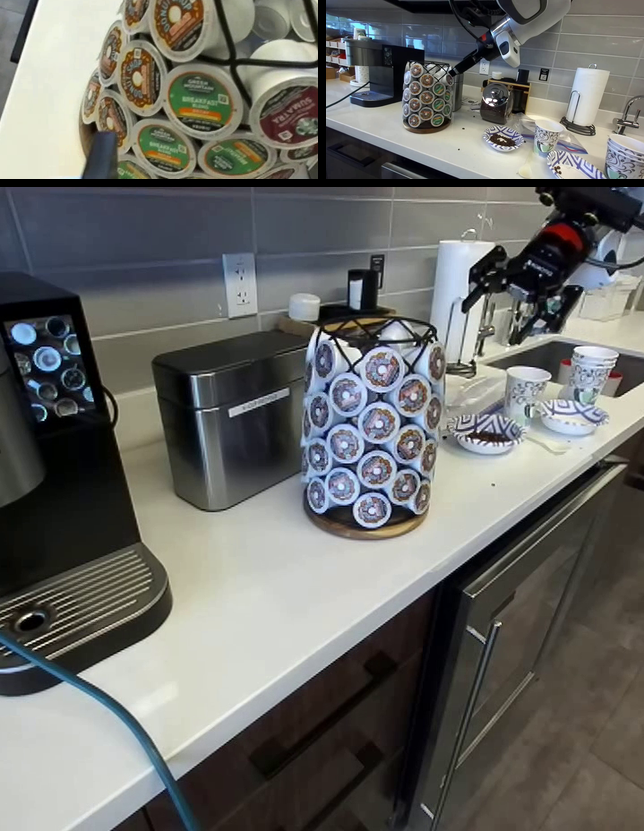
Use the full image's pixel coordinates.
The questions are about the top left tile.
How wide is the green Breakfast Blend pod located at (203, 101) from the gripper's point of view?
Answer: 47 millimetres
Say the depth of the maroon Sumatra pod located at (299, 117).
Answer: 251 millimetres
